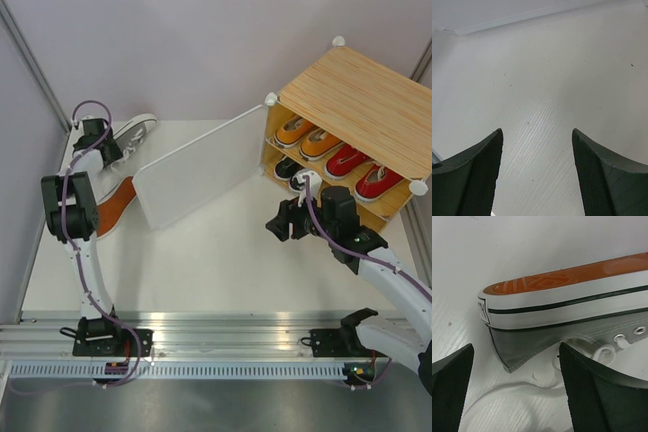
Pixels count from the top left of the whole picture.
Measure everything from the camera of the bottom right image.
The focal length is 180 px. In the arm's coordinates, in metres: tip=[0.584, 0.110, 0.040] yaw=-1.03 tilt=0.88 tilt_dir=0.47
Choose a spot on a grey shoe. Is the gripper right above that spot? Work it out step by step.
Grey shoe: pixel (573, 312)
Spot straight below the gripper: (514, 346)
Offset right in the image ≈ 0.033 m
Offset up in the image ≈ 0.026 m
Image right, in the arm's axes = (cos(yaw), sin(yaw)) = (cos(-1.03), sin(-1.03)) = (0.515, -0.857)
Image up, in the arm's axes = (-sin(yaw), cos(yaw)) = (0.857, 0.515)
Move = offset right × image right + offset up × image up = 0.033 × (0.515, -0.857) + 0.026 × (0.857, 0.515) = (0.039, -0.015) m
New position = tip + move = (0.584, 0.110) + (0.039, -0.015) = (0.623, 0.095) m
Length of the move = √(0.039² + (-0.015)²) = 0.042 m
Lined up (within 0.02 m)? 0.042 ≥ 0.02, so no
